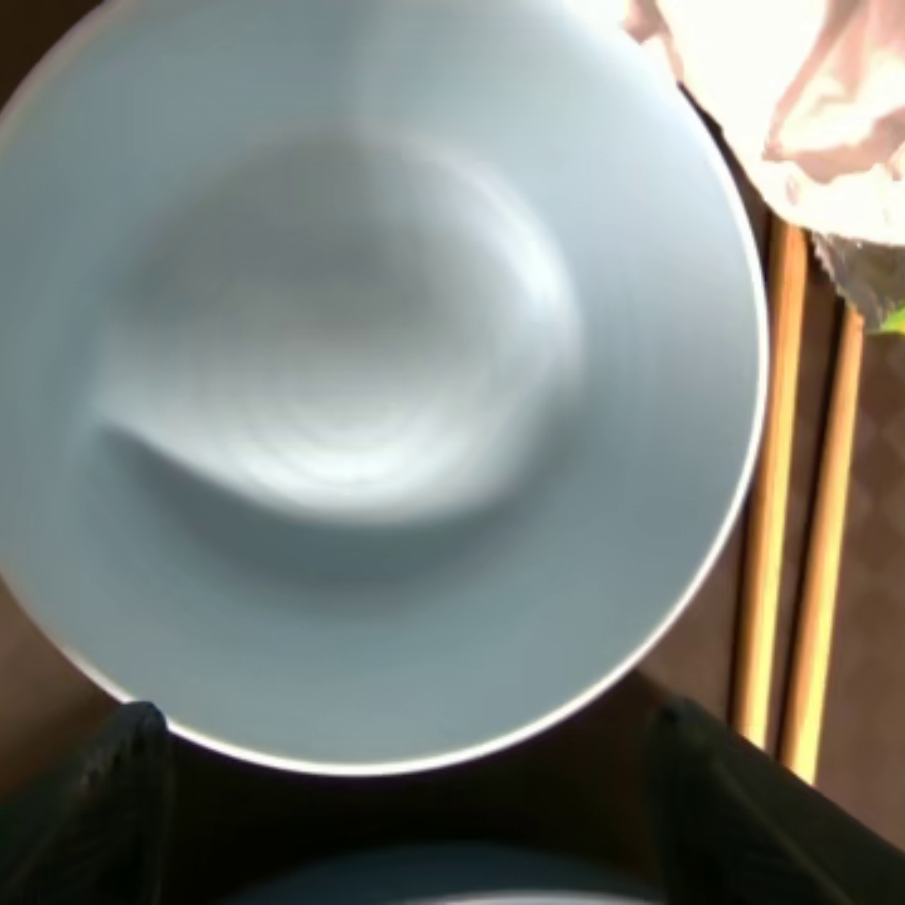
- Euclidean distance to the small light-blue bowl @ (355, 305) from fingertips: 92 millimeters.
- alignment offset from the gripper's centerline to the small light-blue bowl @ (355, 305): 10 millimeters left and 27 millimeters up.
